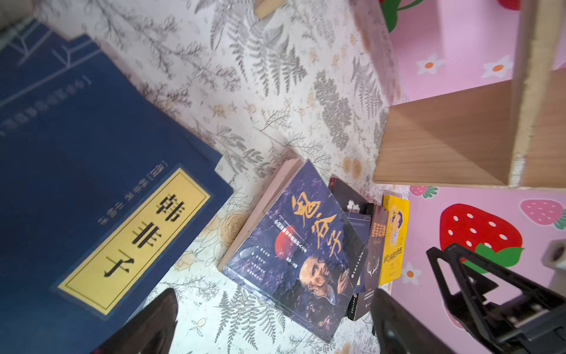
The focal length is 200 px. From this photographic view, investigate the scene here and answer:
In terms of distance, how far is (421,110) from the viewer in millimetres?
448

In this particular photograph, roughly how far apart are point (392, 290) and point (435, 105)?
0.507 metres

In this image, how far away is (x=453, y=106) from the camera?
16.10 inches

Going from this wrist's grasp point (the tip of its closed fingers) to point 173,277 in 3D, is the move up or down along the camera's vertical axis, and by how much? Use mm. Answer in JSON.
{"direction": "down", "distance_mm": 27}

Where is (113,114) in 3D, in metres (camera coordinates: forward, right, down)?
(0.129, -0.106, -0.042)

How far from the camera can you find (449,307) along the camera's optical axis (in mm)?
245

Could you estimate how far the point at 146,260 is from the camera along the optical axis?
0.435 ft

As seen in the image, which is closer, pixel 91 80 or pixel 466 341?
pixel 91 80

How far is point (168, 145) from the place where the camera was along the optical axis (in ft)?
0.482

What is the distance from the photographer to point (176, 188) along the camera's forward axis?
14.7cm

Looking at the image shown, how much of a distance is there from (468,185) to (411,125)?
16.8 cm

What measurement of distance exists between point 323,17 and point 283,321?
1.369 ft

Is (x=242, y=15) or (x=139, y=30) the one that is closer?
(x=139, y=30)

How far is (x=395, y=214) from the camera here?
51.4 centimetres

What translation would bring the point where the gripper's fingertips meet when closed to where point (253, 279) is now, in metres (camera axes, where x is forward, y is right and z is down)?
(0.109, -0.023, 0.042)

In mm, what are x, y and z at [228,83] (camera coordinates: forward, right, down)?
(201, -48, -96)

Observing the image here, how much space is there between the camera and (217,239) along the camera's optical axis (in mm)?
203

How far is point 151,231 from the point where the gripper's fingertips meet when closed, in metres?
0.097

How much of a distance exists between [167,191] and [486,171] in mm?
470

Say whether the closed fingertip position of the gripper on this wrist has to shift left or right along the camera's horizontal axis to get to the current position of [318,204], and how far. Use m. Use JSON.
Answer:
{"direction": "right", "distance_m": 0.052}

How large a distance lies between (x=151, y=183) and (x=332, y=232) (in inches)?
8.59

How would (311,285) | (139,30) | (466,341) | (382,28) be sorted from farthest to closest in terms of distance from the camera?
(466,341)
(382,28)
(311,285)
(139,30)

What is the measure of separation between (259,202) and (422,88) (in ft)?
2.167

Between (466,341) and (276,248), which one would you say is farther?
(466,341)

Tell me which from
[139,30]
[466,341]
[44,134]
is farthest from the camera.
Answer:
[466,341]

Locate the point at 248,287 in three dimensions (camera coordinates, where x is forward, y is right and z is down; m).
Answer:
(0.203, -0.029, 0.099)

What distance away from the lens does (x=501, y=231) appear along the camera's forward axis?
0.519 meters
